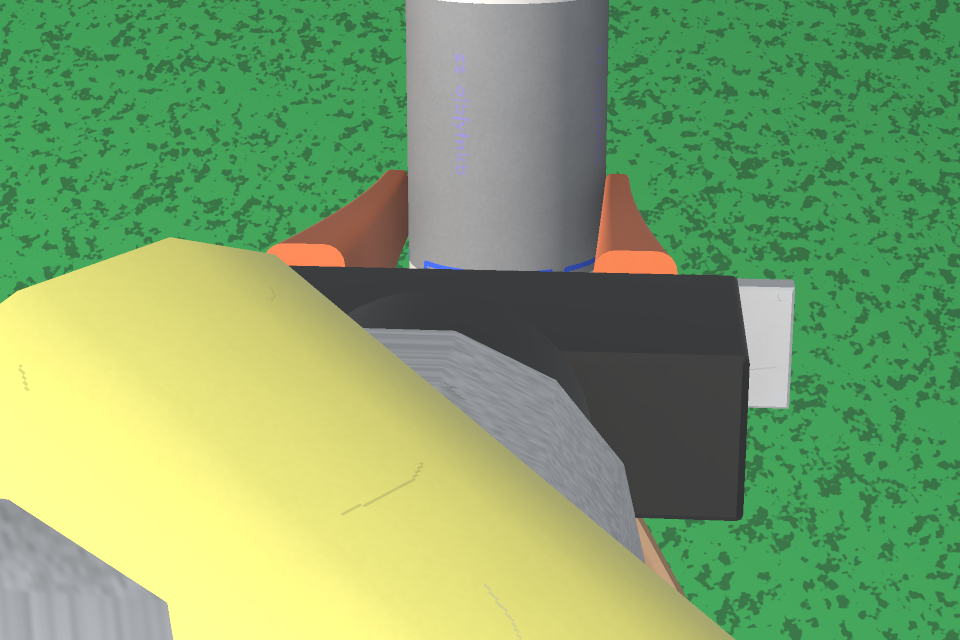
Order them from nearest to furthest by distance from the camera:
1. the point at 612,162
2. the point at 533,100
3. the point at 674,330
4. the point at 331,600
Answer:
the point at 331,600 → the point at 674,330 → the point at 533,100 → the point at 612,162

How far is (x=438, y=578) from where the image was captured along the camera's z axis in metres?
0.170

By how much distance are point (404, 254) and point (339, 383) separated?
145.6cm

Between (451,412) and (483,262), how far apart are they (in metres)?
0.231

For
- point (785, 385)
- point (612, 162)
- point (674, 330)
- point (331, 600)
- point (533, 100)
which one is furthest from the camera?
point (612, 162)

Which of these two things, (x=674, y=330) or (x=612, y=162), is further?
(x=612, y=162)

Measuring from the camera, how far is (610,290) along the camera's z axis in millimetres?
334

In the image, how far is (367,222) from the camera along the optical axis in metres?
0.389

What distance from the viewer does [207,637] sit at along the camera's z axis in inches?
6.45

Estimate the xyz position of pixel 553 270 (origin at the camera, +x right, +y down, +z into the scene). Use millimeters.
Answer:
(17, -11, 433)

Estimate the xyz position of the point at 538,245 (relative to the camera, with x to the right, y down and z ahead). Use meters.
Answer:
(0.013, -0.017, 0.430)

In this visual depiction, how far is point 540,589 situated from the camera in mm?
173

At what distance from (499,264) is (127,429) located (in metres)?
0.258

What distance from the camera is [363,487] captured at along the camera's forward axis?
17.7 centimetres

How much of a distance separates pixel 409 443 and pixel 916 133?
5.176 feet

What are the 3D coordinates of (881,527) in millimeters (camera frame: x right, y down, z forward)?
(311, 161, 1479)

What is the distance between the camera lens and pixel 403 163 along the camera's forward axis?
169.9cm

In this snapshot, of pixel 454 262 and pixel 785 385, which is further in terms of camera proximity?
pixel 454 262

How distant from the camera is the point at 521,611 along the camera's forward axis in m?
0.170

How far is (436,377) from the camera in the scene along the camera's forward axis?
0.235m

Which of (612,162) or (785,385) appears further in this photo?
(612,162)

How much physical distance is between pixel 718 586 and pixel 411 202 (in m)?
1.057

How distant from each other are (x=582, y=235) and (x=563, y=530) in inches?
9.94
